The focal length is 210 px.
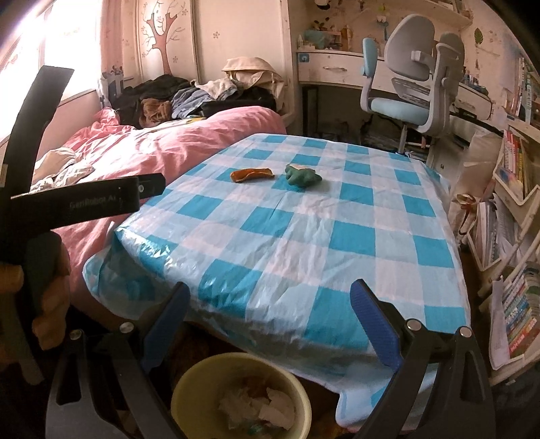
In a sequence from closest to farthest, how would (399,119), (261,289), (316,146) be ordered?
(261,289)
(316,146)
(399,119)

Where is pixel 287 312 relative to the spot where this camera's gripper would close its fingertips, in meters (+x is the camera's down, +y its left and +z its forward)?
(0.036, -0.014, 0.037)

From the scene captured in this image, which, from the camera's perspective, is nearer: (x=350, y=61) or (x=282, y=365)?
(x=282, y=365)

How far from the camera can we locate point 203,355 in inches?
17.31

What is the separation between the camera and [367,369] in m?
0.150

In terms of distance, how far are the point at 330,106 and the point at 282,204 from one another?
4.860ft

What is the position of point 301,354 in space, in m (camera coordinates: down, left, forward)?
(0.122, -0.030, 0.171)

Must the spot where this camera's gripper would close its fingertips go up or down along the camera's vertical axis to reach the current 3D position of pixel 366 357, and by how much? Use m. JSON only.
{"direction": "down", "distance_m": 0.072}

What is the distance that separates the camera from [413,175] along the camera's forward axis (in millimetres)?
355

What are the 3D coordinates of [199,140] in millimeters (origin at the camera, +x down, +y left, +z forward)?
(-222, 182, 481)

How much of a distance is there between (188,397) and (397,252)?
38.6cm

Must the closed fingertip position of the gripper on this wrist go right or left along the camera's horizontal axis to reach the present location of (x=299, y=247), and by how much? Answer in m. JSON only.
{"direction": "right", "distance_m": 0.031}

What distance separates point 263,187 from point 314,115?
1.378 metres

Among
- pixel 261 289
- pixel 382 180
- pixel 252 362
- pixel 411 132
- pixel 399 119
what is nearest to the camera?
pixel 261 289

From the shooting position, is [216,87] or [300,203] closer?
[300,203]

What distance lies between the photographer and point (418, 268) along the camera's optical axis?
0.185 metres

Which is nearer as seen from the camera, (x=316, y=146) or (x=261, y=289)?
(x=261, y=289)

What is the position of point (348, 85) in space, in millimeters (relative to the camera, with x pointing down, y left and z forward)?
(-755, -419, 865)

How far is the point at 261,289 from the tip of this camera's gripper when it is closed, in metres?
0.061

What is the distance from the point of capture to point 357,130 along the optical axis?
1.368 metres

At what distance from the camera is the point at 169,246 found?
23.4cm

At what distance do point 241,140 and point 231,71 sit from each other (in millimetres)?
749

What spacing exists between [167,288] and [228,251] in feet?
0.335

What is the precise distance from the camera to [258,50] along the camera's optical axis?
85.6 cm

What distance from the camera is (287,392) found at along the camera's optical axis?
32.3 centimetres

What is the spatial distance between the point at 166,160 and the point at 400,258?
0.455m

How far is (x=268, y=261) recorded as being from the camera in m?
0.213
